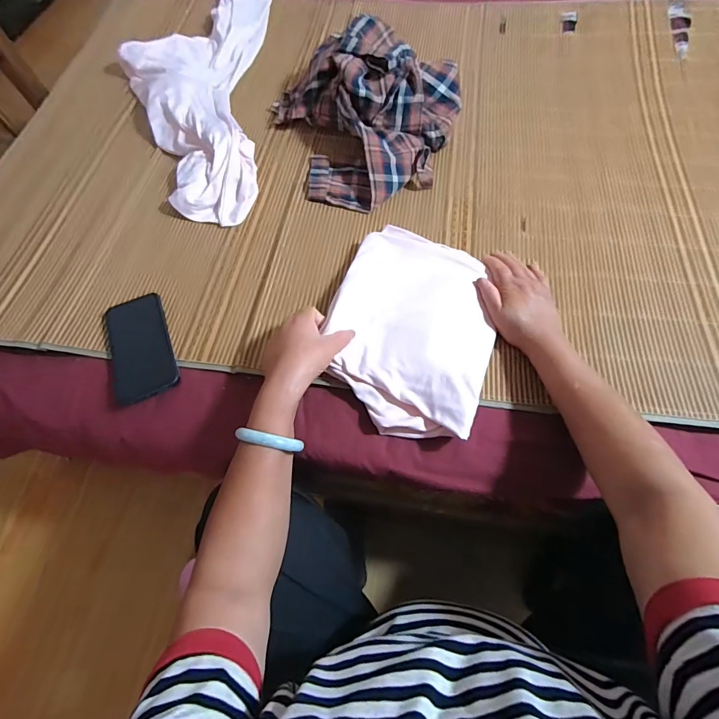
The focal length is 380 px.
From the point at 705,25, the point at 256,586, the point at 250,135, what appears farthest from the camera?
the point at 705,25

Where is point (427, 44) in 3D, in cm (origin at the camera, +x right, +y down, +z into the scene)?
(15.1, -69.8, 84.9)

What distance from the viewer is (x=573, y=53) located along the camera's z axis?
32.24 inches

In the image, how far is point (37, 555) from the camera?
0.869 meters

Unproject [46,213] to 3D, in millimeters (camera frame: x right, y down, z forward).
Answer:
(-528, -247, 648)

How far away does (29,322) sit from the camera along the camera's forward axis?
1.842ft

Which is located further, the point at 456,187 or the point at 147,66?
the point at 147,66

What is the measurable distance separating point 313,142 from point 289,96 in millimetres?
123

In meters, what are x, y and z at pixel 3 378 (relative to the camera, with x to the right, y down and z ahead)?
(-0.502, 0.027, 0.541)

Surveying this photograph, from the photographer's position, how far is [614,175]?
2.199 ft

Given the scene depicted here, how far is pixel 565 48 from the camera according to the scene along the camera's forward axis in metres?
0.828

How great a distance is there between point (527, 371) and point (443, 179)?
1.234ft

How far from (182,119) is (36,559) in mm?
988

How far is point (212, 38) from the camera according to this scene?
32.98 inches

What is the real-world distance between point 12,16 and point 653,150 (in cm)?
228.2

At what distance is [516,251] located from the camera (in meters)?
0.600

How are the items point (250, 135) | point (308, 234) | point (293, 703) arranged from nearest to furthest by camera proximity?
1. point (293, 703)
2. point (308, 234)
3. point (250, 135)

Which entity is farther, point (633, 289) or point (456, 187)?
point (456, 187)

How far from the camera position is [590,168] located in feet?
2.249

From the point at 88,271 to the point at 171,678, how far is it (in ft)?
1.855

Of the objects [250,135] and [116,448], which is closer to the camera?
[116,448]

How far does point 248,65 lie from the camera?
2.692 feet

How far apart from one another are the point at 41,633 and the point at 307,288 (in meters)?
0.918
